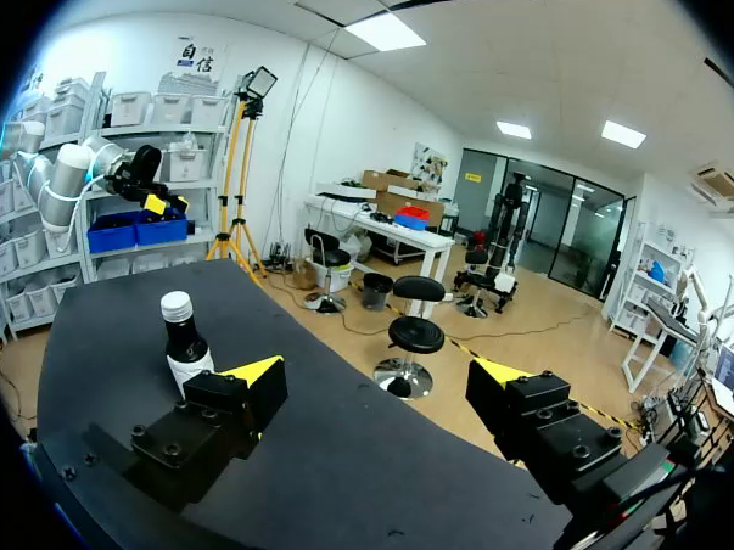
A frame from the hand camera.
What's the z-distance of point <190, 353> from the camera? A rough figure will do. Approx. 0.28 meters.
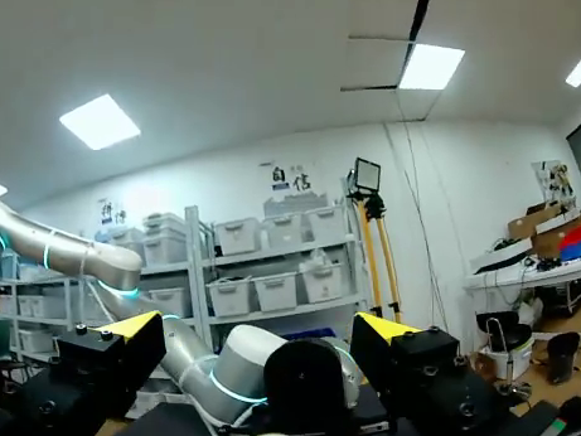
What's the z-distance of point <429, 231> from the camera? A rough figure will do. Approx. 2.31 meters.
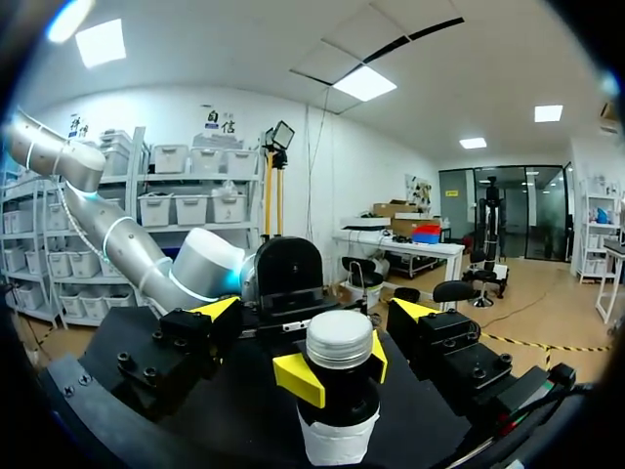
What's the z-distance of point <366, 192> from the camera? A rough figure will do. Approx. 3.21 meters.
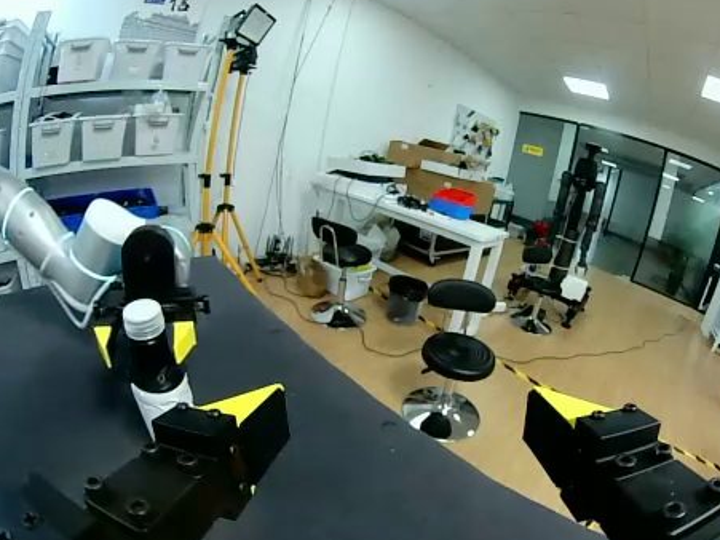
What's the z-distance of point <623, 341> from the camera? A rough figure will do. Approx. 2.19 meters.
